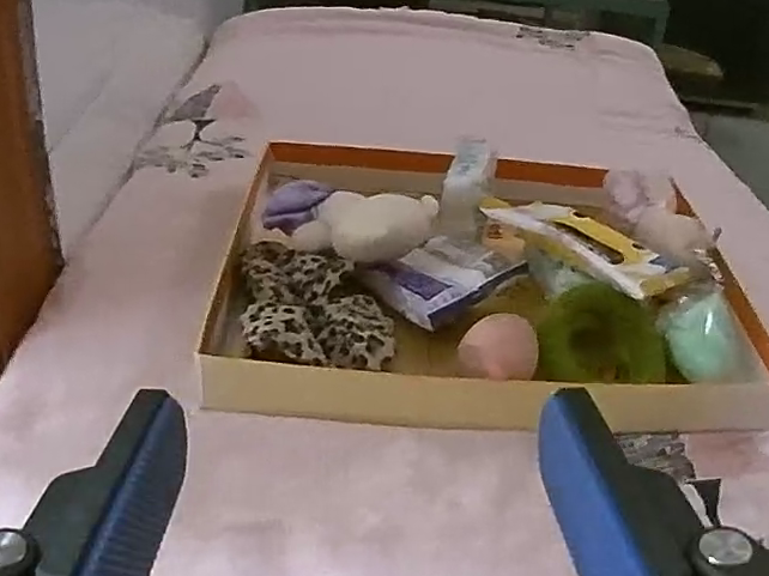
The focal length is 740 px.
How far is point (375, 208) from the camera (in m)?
0.378
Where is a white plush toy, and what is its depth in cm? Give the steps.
Position in the image: (357, 225)
Edge pixels: (301, 225), (432, 231)
Apparent span = sqrt((432 - 301)^2 + (231 - 225)^2) = 131 px
Actual span: about 7.0 cm
Depth = focal length * actual span / apparent span = 740 * 7.0 / 131 = 39.5 cm
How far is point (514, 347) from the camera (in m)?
0.338
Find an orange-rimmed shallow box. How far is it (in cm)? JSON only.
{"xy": [423, 388], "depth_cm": 31.8}
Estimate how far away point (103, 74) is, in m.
0.502
